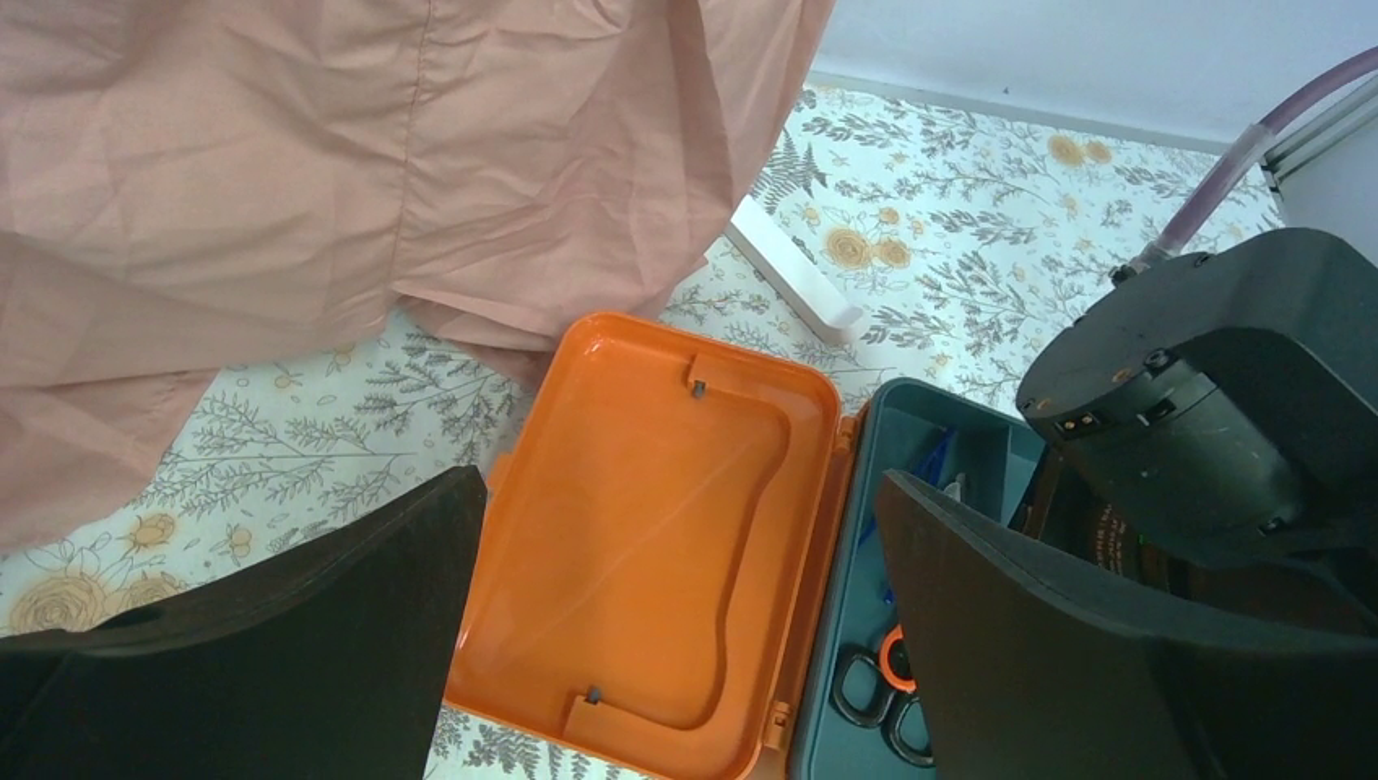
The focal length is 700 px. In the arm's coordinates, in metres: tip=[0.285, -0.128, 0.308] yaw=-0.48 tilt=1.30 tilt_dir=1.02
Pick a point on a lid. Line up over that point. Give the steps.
Lid: at (662, 519)
Going straight down, the gripper lands at: (586, 611)
Gap right in the image ≈ 0.037 m
Gap up in the image ≈ 0.048 m
Image right, in the arm's axes = (cos(yaw), sin(yaw)) = (cos(-0.48), sin(-0.48)) = (0.887, -0.462)
Image up, in the arm's axes = (-sin(yaw), cos(yaw)) = (0.462, 0.887)
Move = gap right · image right + gap up · image up = 0.037 · (0.887, -0.462) + 0.048 · (0.462, 0.887) = (0.055, 0.025) m
New position = tip + move = (0.285, -0.128) + (0.055, 0.025) = (0.340, -0.103) m
Length of the move = √(0.055² + 0.025²) = 0.060 m
Lined up before moving (within 0.02 m)? 0.060 ≥ 0.02, so no
